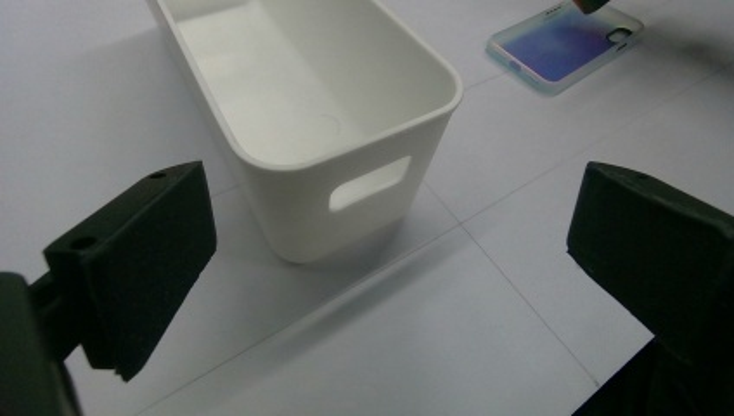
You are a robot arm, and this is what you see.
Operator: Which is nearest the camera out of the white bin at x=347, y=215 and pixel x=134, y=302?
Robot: It's pixel x=134, y=302.
